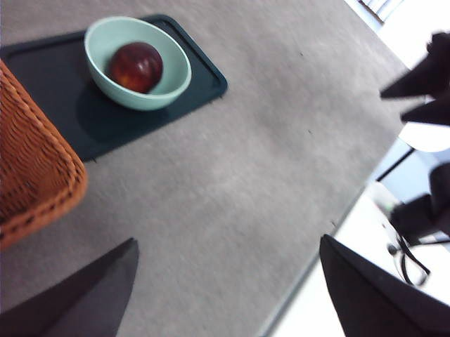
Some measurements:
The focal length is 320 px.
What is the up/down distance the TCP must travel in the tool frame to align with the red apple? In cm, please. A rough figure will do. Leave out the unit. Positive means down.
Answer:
-6
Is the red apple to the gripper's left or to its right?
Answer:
left
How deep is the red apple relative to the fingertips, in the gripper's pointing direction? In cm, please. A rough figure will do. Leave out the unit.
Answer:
29
